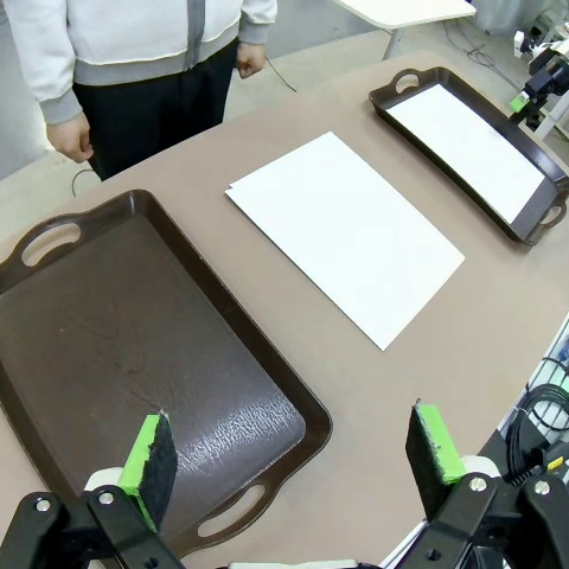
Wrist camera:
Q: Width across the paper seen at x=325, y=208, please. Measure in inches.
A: Probably around 11.8 in.
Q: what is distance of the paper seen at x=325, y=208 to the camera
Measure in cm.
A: Around 59.6 cm.
